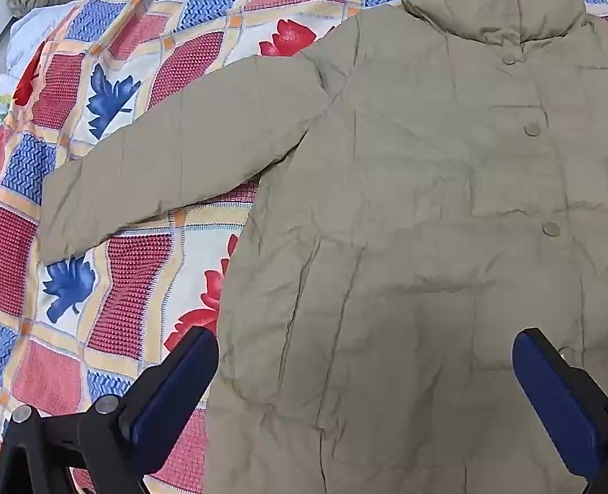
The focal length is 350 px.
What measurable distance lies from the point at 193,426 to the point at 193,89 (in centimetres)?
36.3

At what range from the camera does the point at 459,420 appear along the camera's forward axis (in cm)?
20.4

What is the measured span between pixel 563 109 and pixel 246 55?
378 mm

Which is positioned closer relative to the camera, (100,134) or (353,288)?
(353,288)

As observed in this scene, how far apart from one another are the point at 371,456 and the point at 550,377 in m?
0.19

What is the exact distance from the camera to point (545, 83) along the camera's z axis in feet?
0.90

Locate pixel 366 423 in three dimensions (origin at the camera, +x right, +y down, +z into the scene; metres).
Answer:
(0.041, 0.127, 0.228)

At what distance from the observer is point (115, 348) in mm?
345

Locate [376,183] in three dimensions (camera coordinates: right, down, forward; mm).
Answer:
(60, -53, 287)

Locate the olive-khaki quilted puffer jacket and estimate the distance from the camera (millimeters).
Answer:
(474, 249), 241 millimeters

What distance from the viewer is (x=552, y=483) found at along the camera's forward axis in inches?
6.17

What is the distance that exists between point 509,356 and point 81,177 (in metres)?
0.53

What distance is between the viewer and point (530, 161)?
25.2cm

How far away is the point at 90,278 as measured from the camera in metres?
0.39

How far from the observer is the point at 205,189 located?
12.98 inches

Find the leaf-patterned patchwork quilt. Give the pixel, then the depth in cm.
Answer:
(143, 249), 37.0 cm

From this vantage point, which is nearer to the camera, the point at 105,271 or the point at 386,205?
the point at 386,205

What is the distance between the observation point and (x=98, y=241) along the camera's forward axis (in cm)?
38.2

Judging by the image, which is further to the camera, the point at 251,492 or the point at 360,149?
the point at 360,149
